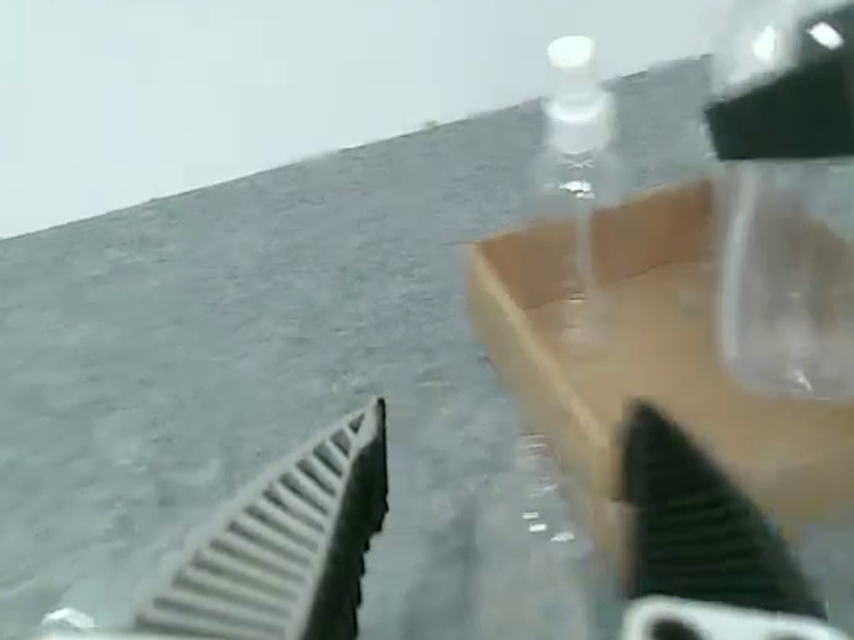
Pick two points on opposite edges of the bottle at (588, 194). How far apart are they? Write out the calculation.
True size ≈ 3.5 cm
Endpoints: (535, 194), (621, 194)
Size in the image = 621 - 535 = 86 px
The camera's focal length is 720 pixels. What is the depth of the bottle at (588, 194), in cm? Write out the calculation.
Distance from the camera = focal length × true size / size in the image = 720 × 3.5 / 86 = 29.3 cm
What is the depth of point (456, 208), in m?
0.46
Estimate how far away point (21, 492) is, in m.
0.31
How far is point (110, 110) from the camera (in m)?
0.45
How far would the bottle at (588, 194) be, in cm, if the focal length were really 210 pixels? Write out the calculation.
Distance from the camera = focal length × true size / size in the image = 210 × 3.5 / 86 = 8.5 cm
